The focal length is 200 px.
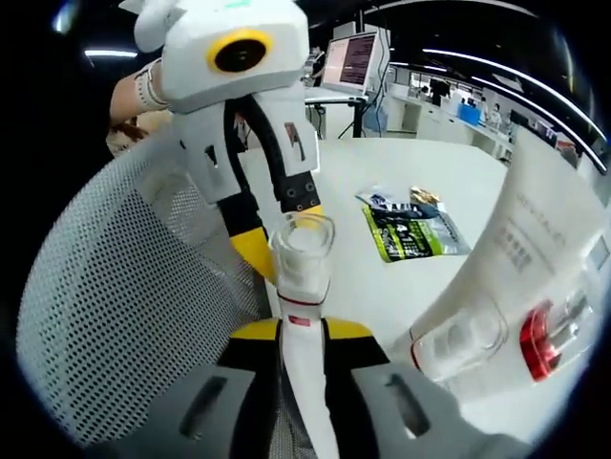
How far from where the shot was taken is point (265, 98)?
10.3 centimetres

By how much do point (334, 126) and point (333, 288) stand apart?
6.623ft

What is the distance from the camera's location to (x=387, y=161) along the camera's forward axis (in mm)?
435

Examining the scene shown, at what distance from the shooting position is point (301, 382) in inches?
5.11

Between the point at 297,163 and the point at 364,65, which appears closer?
the point at 297,163

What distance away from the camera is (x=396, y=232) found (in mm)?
253

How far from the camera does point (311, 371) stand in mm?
137

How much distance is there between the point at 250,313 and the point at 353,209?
20.4 cm

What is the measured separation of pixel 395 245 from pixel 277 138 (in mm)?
199

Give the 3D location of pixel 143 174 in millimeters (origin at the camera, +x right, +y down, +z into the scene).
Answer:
(-141, -48, 131)

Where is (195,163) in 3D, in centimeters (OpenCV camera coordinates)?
(-6.2, -3.7, 9.8)

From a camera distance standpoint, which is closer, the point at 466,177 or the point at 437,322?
the point at 437,322

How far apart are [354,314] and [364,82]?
1.980ft

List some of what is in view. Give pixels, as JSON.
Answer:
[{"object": "bottle", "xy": [305, 287]}]

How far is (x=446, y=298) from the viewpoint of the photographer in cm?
9.3

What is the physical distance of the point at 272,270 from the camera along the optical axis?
0.120 meters

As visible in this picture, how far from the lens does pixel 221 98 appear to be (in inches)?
3.53

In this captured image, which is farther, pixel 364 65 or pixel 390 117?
pixel 390 117
